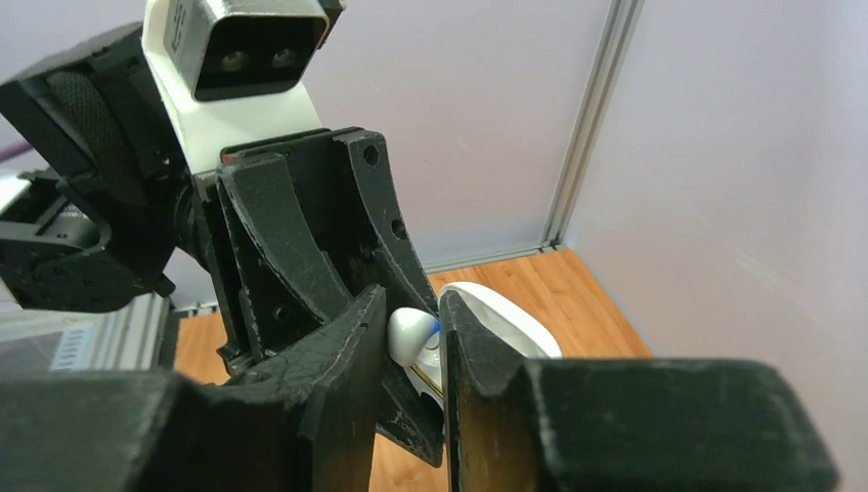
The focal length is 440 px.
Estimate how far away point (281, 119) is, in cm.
17.6
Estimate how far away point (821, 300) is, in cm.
44.6
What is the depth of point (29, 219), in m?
0.228
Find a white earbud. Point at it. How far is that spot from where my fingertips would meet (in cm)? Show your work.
Where the fingertips would meet: pixel (411, 296), depth ≈ 14.9 cm
White earbud: pixel (414, 325), depth ≈ 14.8 cm
Forward = object depth - fingertip depth = 14.8 - 14.9 = -0.1 cm
Right of the fingertips ≈ 0.1 cm
Down from the fingertips ≈ 1.0 cm
Distance = √(forward² + right² + down²) = √((-0.1)² + 0.1² + 1.0²) = 1.0 cm
